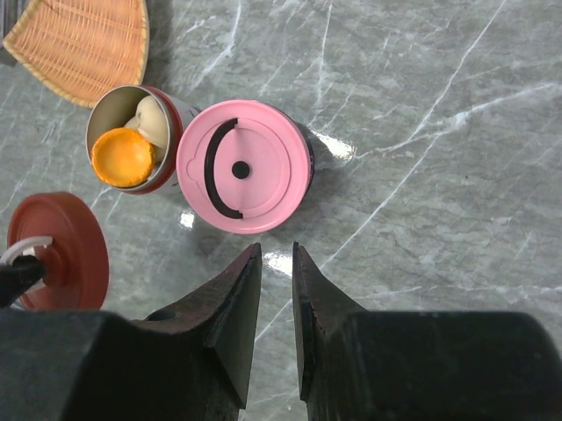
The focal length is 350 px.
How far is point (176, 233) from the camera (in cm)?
43.4
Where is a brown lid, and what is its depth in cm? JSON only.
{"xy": [75, 260], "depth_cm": 26.9}
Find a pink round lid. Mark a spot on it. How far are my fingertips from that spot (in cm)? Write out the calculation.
Where the fingertips would meet: pixel (275, 251), depth ≈ 14.9 cm
Pink round lid: pixel (244, 167), depth ≈ 31.1 cm
Ahead = object depth - fingertip depth = 31.1 - 14.9 = 16.2 cm
Right of the fingertips ≈ -3.3 cm
Down from the fingertips ≈ -5.6 cm
Distance = √(ahead² + right² + down²) = √(16.2² + (-3.3)² + (-5.6)²) = 17.5 cm
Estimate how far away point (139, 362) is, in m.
0.038
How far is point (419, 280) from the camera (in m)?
0.347
